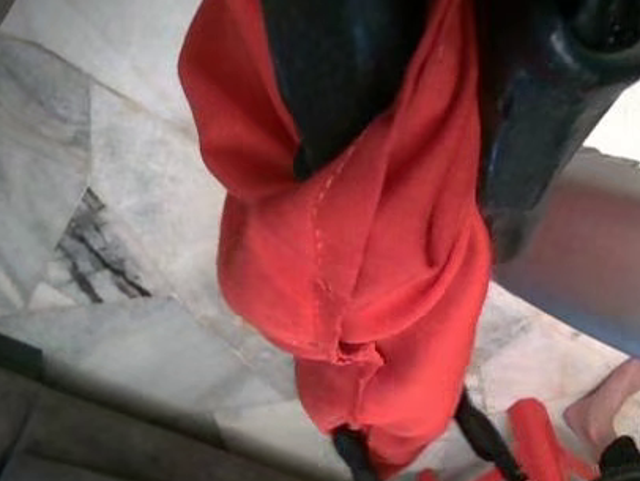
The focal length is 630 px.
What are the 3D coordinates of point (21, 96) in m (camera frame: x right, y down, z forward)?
(-0.390, -0.187, 0.888)

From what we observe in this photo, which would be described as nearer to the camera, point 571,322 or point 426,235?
point 426,235

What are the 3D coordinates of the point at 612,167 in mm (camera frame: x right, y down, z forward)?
(147, -37, 300)

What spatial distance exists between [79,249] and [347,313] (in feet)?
3.274

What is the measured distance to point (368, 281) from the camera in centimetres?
6.5

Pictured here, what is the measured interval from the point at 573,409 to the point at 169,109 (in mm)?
931

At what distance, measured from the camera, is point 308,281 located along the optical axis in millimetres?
73

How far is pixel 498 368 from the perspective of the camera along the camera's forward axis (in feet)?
3.765

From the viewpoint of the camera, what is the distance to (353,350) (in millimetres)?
89

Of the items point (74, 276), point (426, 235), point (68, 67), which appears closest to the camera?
point (426, 235)

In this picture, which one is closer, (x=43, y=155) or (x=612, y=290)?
(x=612, y=290)

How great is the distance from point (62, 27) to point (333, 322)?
2.883 ft

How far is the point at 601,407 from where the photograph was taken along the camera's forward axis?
1.118m

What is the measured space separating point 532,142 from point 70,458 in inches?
40.80

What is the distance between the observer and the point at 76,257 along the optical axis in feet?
3.307

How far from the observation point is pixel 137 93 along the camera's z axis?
88.3 cm

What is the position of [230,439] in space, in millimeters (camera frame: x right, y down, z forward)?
(-174, 394, 1234)

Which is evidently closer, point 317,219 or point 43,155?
point 317,219

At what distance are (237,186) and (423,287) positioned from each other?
0.034 m

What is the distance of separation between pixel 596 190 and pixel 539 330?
87.1cm

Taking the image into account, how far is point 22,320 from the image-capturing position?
106.6cm

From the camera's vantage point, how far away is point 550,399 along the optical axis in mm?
1201

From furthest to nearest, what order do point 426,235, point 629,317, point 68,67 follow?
point 68,67 → point 629,317 → point 426,235
